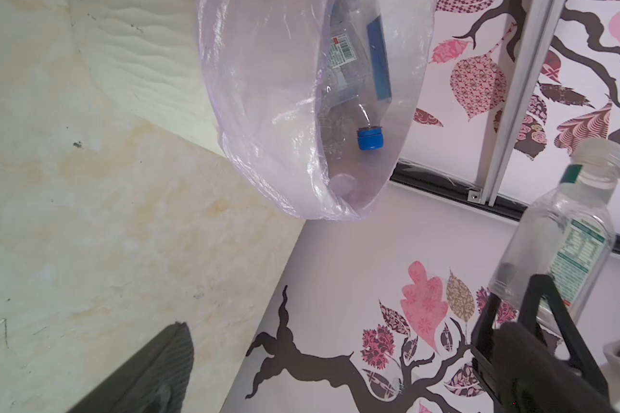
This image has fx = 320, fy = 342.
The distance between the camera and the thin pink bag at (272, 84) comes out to 19cm.
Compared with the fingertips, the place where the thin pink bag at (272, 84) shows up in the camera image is higher.
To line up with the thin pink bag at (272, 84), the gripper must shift left.
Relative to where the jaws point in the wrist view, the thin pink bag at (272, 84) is 4cm up.
